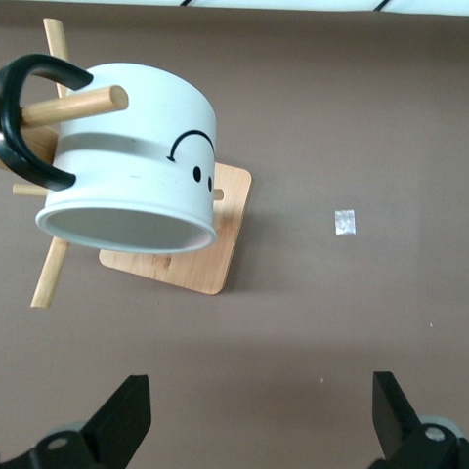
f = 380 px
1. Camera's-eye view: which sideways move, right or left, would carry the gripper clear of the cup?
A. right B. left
A.
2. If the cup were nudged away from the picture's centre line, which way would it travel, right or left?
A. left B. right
A.
